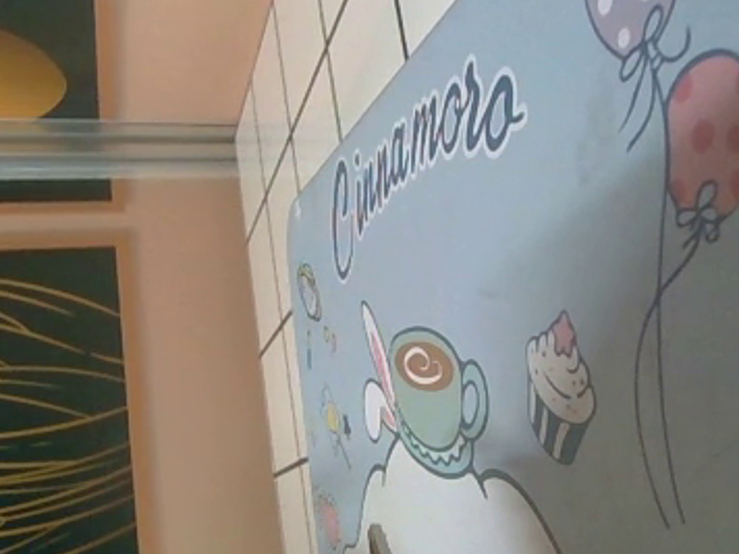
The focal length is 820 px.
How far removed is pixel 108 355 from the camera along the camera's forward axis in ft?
2.432

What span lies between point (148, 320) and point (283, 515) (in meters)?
0.234

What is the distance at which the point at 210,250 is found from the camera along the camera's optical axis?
31.30 inches

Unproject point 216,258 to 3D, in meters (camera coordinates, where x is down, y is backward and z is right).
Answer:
(-0.017, -0.794, -0.145)

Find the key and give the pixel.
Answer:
(376, 550)

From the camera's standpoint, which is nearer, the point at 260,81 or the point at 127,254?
the point at 260,81

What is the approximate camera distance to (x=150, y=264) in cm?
77.7

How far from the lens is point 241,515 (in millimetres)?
723

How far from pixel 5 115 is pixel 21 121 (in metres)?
0.017

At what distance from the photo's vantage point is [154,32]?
65.3cm

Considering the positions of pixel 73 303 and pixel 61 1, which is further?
pixel 73 303

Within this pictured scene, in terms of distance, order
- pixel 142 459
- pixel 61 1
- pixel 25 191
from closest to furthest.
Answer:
pixel 61 1 → pixel 142 459 → pixel 25 191

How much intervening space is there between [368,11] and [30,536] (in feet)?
1.741

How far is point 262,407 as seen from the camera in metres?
0.759

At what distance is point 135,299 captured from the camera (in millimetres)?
763

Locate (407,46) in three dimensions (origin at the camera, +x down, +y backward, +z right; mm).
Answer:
(-92, -335, 16)

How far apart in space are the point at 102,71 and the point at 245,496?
382 millimetres

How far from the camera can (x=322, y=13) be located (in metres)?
0.449
